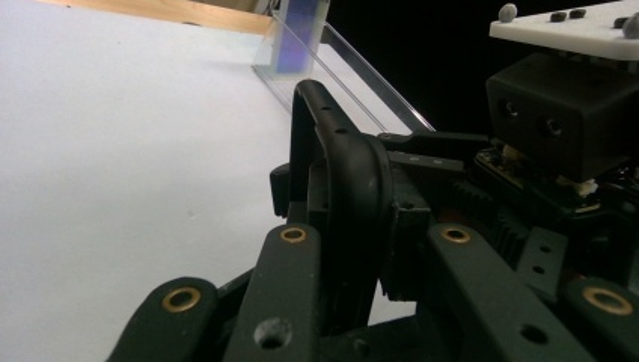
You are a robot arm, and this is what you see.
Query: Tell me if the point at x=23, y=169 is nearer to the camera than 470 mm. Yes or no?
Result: yes
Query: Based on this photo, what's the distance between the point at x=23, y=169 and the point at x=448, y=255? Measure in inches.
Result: 9.5 in
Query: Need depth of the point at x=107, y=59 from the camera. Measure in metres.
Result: 0.288 m
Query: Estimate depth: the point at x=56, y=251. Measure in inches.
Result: 6.9 in
